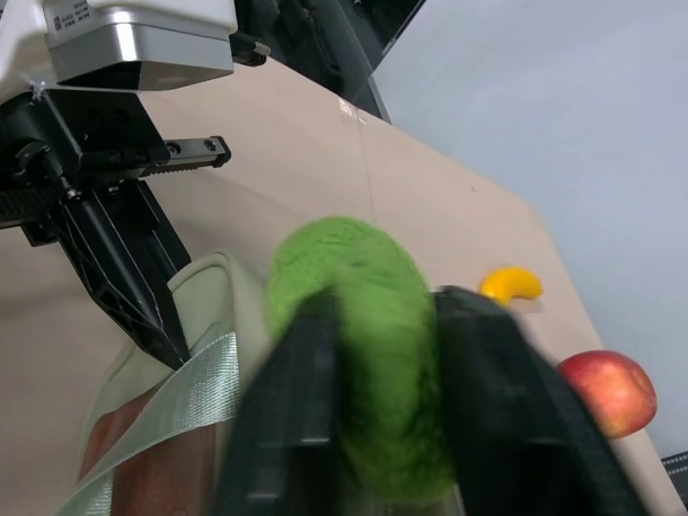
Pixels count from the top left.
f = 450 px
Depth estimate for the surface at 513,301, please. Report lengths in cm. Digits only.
51.0
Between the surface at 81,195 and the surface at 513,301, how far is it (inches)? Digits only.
18.2
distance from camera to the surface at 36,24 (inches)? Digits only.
4.8
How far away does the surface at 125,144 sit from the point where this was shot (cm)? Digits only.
16.3
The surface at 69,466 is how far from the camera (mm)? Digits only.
195
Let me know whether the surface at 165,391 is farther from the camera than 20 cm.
No.
